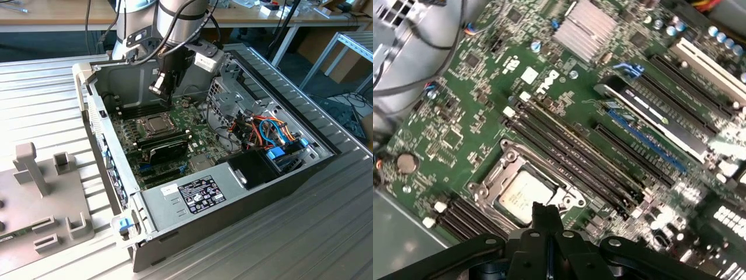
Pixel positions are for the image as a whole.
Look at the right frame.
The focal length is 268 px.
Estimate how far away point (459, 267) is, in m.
0.094
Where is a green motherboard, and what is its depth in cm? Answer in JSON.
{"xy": [485, 91], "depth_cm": 26.8}
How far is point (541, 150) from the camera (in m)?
0.262
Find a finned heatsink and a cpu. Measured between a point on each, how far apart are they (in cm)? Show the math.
Finned heatsink: pixel (585, 26), depth ≈ 24.5 cm
Cpu: pixel (525, 196), depth ≈ 26.4 cm
Gap in the image plane ≈ 17.0 cm
Depth gap = 26.4 - 24.5 = 1.9 cm
Total distance = √(gap in the image plane² + depth gap²) = √(17.0² + 1.9²) = 17.1 cm
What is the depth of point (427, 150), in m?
0.277
